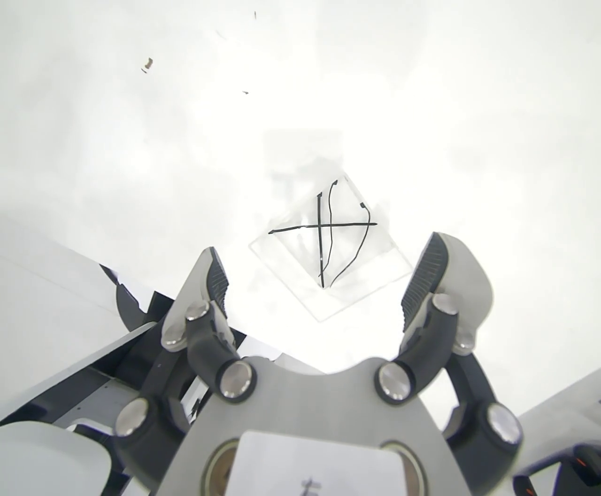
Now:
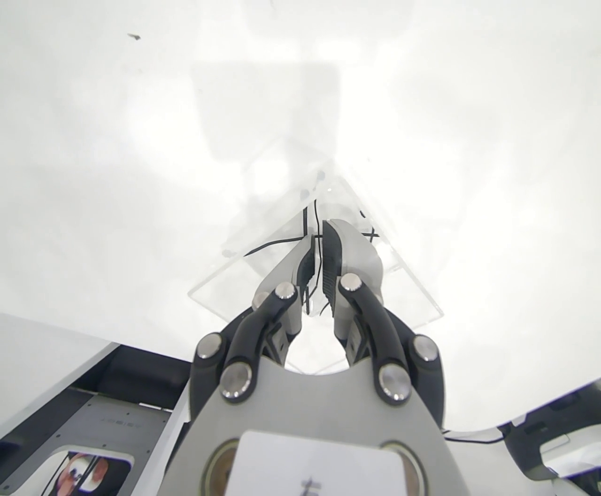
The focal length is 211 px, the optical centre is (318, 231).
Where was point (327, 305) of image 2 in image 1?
[336, 279]
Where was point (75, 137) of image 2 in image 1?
[194, 145]
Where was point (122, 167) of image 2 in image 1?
[216, 165]
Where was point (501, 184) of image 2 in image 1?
[459, 190]
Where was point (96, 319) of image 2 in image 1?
[164, 276]
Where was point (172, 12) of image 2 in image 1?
[266, 84]
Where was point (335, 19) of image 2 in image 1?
[352, 91]
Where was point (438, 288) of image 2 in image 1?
hidden
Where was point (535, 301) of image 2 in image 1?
[501, 287]
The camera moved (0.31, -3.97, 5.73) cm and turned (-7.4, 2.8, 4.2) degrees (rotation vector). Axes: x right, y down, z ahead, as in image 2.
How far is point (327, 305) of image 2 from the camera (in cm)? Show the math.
In image 1: (336, 279)
Lens distortion: small
Corrected for the turn = (336, 279) rotated by (7.4, -2.8, -4.2) degrees = (328, 250)
Parallax in y = 250 - 305 = -55 px
Pixels from centre = 250 - 231 = 19 px
Depth = (focal length × move down - pixels from centre × move ahead) / parallax = (211 × (-3.97) - 19 × 5.73) / (-55) = (-837.67 - 108.87) / (-55) = -946.54 / (-55) = 17.2 cm
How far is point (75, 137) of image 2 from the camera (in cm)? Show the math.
In image 1: (194, 145)
Lens distortion: small
Corrected for the turn = (194, 145) rotated by (7.4, -2.8, -4.2) degrees = (164, 119)
Parallax in x = 164 - 75 = 89 px
Pixels from centre = 164 - 318 = -154 px
Depth = (focal length × move right - pixels from centre × move ahead) / parallax = (211 × 0.31 - (-154) × 5.73) / 89 = (65.41 - (-882.42)) / 89 = 947.83 / 89 = 10.6 cm
